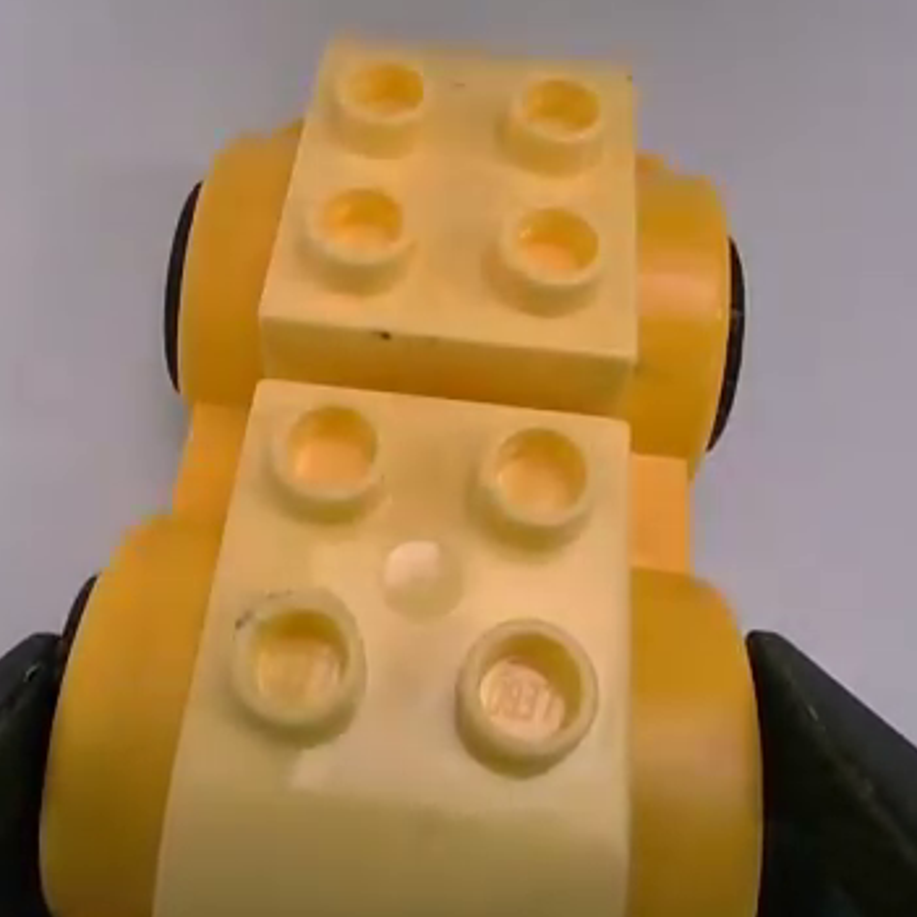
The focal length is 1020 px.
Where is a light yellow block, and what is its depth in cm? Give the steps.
Position in the image: (403, 753)
Edge pixels: (197, 662), (628, 666)
Apparent span = sqrt((628 - 197)**2 + (666 - 662)**2) = 431 px
Physical span ~ 3.1 cm
Distance = focal length * physical span / apparent span = 1020 * 3.1 / 431 = 7.3 cm
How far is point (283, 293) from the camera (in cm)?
8.5
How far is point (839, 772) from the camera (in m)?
0.068
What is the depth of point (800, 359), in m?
0.134
